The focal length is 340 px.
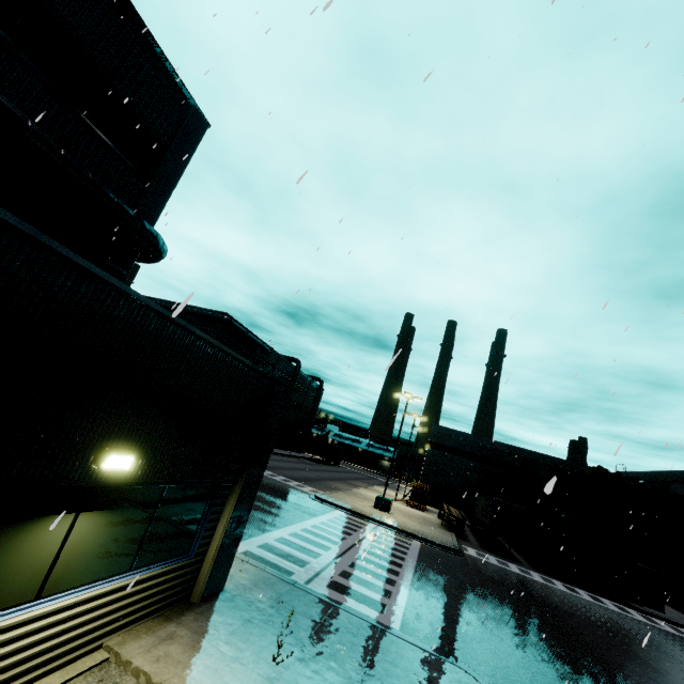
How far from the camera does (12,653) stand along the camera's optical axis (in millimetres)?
4133

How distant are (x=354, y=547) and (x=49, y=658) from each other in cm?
1348

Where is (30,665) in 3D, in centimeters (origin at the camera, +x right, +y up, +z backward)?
(-397, -412, -436)

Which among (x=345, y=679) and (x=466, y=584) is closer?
(x=345, y=679)

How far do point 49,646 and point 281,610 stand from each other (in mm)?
4771

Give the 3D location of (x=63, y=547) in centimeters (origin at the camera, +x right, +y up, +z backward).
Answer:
(-371, -274, -456)

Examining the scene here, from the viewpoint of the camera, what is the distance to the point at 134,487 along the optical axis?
18.0 ft

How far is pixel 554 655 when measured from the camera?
11.1 m

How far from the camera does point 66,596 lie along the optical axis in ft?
15.4

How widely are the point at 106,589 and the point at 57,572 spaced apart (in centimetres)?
96

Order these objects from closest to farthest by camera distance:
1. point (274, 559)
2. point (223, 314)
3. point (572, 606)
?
point (274, 559), point (572, 606), point (223, 314)

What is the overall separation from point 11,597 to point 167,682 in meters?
2.54

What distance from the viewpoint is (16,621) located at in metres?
4.11

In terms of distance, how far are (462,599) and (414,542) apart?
8122 millimetres

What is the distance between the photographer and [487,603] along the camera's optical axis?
14281 mm

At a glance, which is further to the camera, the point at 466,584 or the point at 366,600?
the point at 466,584

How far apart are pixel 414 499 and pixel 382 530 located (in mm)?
20593

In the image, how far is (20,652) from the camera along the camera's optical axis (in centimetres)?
422

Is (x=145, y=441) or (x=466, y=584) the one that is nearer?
(x=145, y=441)

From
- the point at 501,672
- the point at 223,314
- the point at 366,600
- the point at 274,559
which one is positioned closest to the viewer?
the point at 501,672

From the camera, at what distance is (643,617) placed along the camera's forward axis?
2145 centimetres

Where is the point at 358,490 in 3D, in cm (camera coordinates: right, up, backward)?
(186, -1662, -3841)

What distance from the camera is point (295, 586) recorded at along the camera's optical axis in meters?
9.45
